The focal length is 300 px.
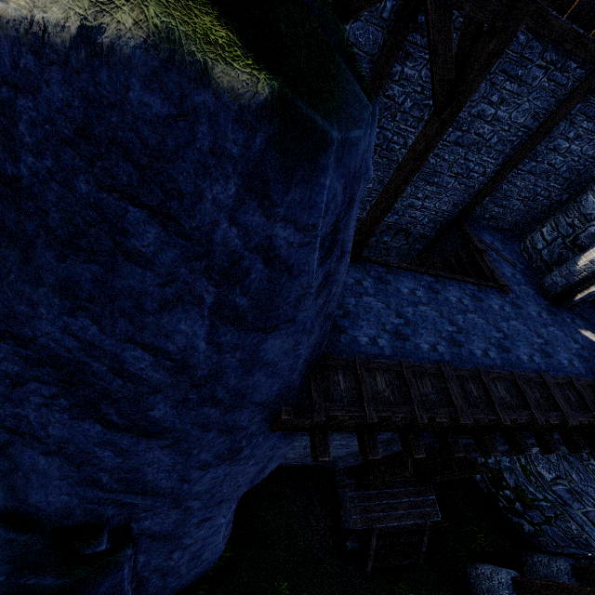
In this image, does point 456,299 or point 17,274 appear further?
point 456,299

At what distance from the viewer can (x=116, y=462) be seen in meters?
3.72

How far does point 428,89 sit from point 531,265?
7.08 m

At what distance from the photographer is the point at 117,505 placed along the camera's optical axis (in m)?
4.25

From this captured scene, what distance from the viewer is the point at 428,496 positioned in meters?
9.51

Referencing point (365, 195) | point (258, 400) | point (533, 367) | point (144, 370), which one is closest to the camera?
point (144, 370)

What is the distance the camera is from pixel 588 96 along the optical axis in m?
7.78

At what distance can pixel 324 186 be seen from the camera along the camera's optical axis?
279 centimetres

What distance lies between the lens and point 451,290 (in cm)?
786

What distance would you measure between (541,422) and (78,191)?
832 cm

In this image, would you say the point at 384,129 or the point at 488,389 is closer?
the point at 488,389

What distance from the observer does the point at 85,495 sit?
12.8ft

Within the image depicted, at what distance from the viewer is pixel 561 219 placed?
387 inches

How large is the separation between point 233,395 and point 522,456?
10.9 metres

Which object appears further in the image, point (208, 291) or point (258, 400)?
point (258, 400)

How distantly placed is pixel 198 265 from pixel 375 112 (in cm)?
293

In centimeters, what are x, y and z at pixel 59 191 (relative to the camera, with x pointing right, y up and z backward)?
(-174, 78, -217)

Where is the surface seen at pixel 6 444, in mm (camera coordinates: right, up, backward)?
(-3207, -1621, -3273)

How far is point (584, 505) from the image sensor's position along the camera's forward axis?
8.70 meters

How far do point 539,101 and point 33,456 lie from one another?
1246 centimetres

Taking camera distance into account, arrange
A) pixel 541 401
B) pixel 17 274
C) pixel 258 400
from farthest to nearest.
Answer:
1. pixel 541 401
2. pixel 258 400
3. pixel 17 274

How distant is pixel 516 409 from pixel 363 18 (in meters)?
8.73

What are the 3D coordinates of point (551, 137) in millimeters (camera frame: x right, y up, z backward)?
(7352, 4637, -8602)
